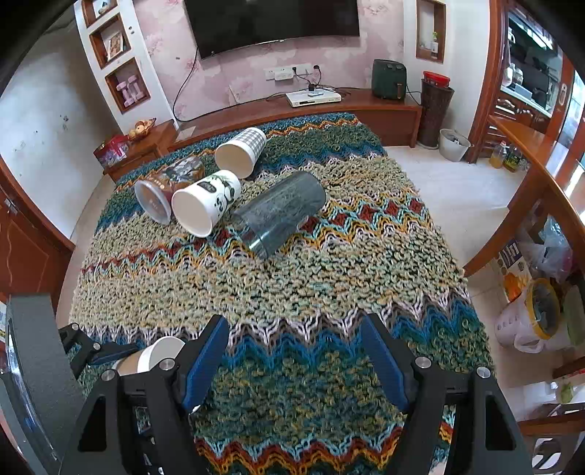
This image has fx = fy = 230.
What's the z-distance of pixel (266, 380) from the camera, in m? 0.198
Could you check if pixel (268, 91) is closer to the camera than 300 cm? Yes
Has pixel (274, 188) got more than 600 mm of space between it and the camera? No
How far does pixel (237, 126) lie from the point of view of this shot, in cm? 114.2
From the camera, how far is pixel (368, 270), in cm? 24.4
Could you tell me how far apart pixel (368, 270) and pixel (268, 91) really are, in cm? 162.1
